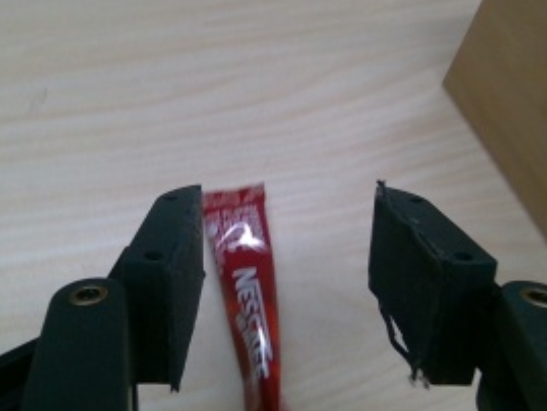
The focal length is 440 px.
What is the Euclidean distance between the surface at column 216, row 92 and the bare table at column 25, row 88 (inches)?
3.9 inches
What is the Euclidean distance between the red sachet at column 249, row 302 and the surface at column 102, row 104 (inches)?
5.0 inches
What is the Euclidean distance between the surface at column 314, row 324 and the surface at column 330, row 275 (inches)?
0.8 inches
What is the Euclidean distance between the surface at column 289, row 161 and the surface at column 216, row 344 (inches)?
3.4 inches
